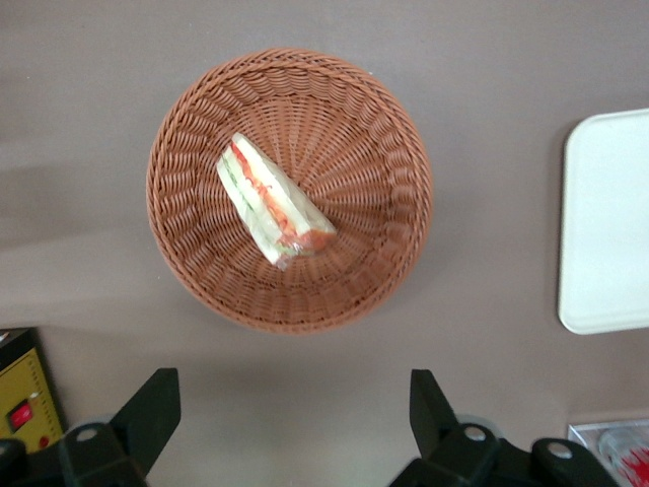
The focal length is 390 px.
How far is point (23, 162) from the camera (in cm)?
44.0
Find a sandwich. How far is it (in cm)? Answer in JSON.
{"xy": [272, 203], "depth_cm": 35.2}
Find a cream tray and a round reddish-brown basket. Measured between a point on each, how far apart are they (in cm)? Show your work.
Cream tray: pixel (608, 224), depth ≈ 46.5 cm
Round reddish-brown basket: pixel (194, 255), depth ≈ 43.8 cm
Gap across the image ≈ 48.5 cm
Depth gap = 46.5 - 43.8 = 2.7 cm
Total distance = √(gap across the image² + depth gap²) = √(48.5² + 2.7²) = 48.6 cm
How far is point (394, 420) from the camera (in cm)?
54.0
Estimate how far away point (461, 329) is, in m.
0.502
